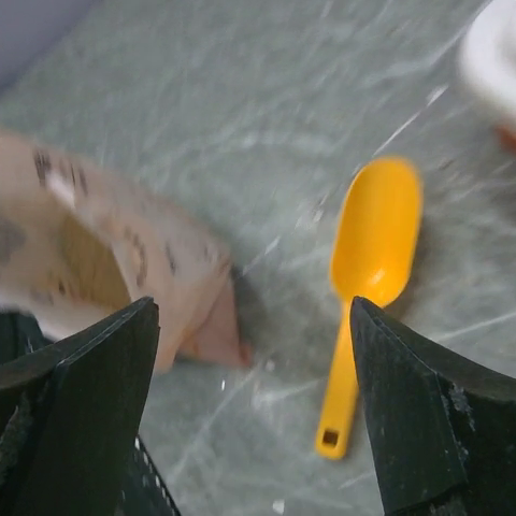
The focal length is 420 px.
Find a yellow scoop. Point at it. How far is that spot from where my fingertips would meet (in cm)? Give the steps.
Where the fingertips would meet: at (253, 308), depth ≈ 14.9 cm
Yellow scoop: at (373, 252), depth ≈ 33.1 cm
Ahead = object depth - fingertip depth = 33.1 - 14.9 = 18.2 cm
Right of the fingertips ≈ 8.8 cm
Down from the fingertips ≈ -2.2 cm
Total distance = sqrt(ahead^2 + right^2 + down^2) = sqrt(18.2^2 + 8.8^2 + (-2.2)^2) = 20.3 cm
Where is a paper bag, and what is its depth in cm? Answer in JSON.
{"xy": [70, 241], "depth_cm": 25.8}
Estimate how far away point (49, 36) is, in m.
0.65
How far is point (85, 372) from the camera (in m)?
0.09
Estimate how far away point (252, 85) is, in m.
0.47
